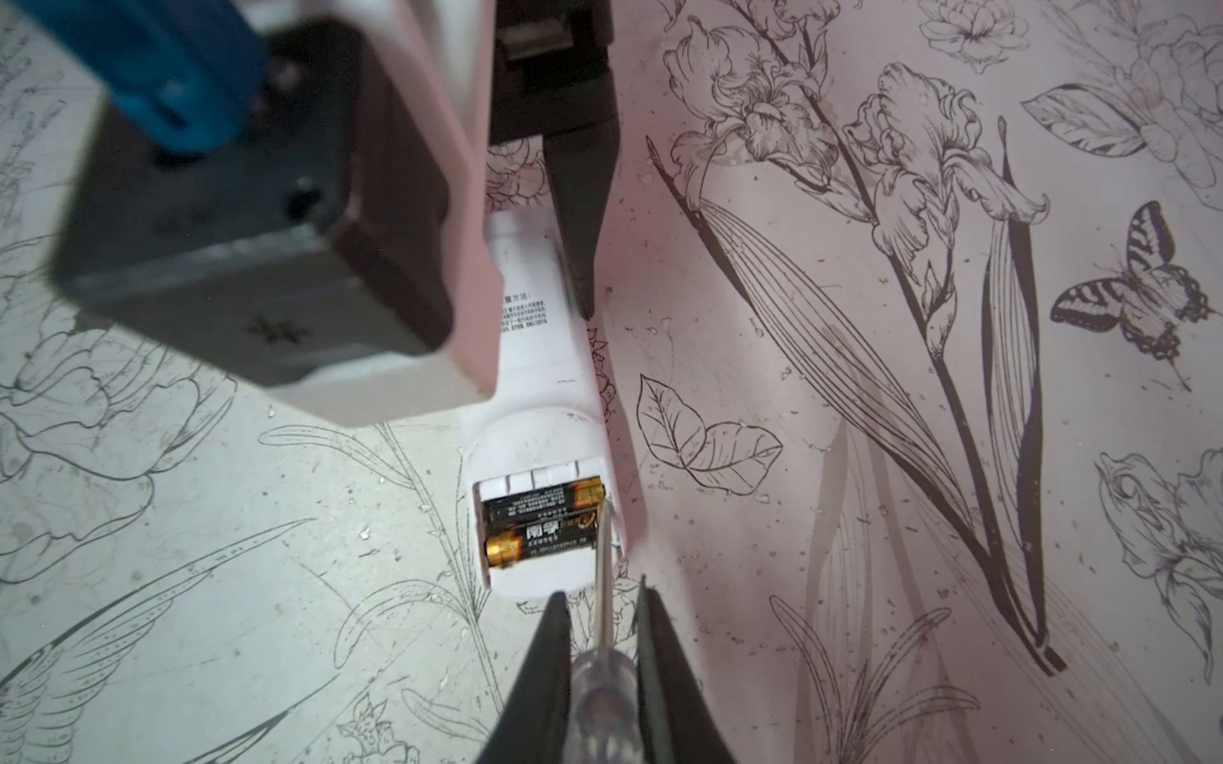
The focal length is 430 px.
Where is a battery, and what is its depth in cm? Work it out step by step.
Location: (558, 500)
Endpoints: (485, 519), (603, 487)
Apparent size = sqrt((603 - 485)^2 + (519 - 487)^2) = 122 px
Actual size: about 4.4 cm
Distance = focal length * actual size / apparent size = 430 * 4.4 / 122 = 15.5 cm
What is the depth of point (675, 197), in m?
0.212
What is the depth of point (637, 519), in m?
0.174
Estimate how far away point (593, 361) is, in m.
0.189
